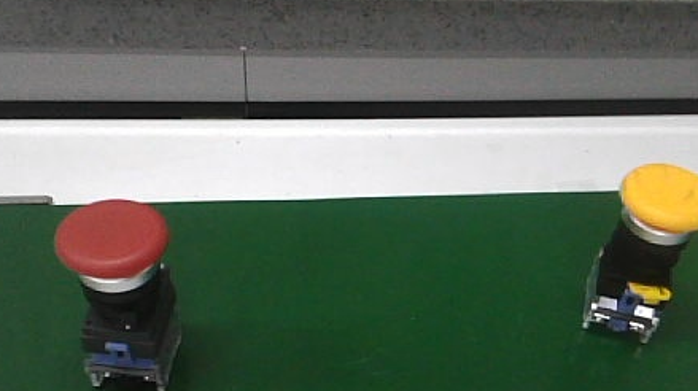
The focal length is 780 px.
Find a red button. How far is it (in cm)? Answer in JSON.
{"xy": [110, 239], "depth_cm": 27.2}
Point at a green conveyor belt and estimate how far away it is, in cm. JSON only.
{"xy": [434, 307], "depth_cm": 35.9}
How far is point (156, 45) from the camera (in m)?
0.51
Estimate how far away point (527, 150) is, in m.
0.56
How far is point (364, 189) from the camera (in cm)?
51.6
